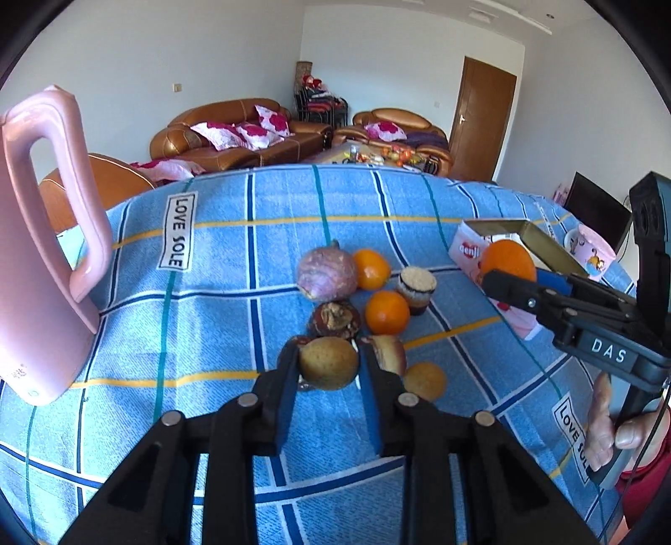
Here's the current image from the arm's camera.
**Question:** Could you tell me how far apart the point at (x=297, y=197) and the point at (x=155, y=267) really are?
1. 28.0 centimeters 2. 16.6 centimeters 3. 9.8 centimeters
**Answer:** 2.

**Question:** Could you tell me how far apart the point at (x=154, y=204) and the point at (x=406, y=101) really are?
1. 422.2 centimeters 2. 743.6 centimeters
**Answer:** 1.

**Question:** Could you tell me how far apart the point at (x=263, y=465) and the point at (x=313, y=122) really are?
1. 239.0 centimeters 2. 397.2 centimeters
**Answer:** 2.

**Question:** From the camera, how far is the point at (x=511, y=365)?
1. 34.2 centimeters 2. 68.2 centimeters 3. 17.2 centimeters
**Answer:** 3.

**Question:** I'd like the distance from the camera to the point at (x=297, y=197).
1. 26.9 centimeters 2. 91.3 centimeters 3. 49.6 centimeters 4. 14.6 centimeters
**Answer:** 1.

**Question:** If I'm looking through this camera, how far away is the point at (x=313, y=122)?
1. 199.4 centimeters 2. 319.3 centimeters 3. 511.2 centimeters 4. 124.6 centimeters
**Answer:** 2.

